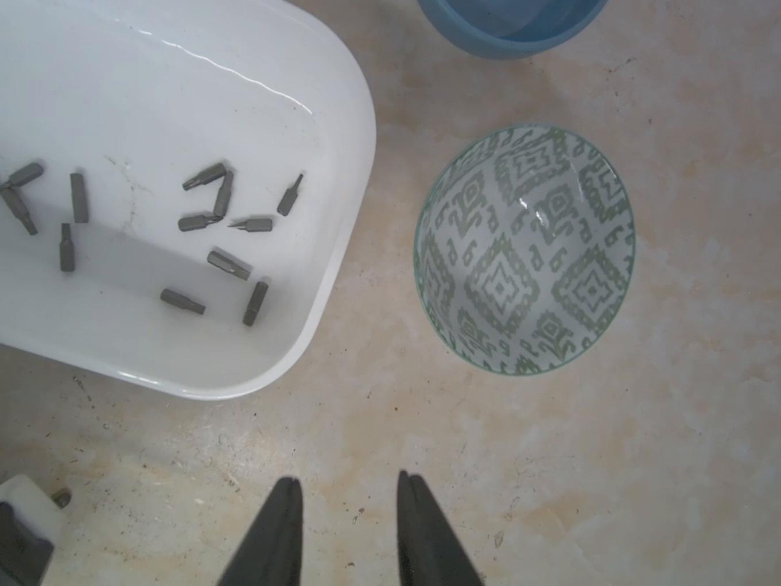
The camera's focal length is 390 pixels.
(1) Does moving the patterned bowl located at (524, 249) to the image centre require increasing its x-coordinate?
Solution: no
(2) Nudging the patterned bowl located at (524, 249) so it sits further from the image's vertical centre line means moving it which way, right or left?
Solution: right
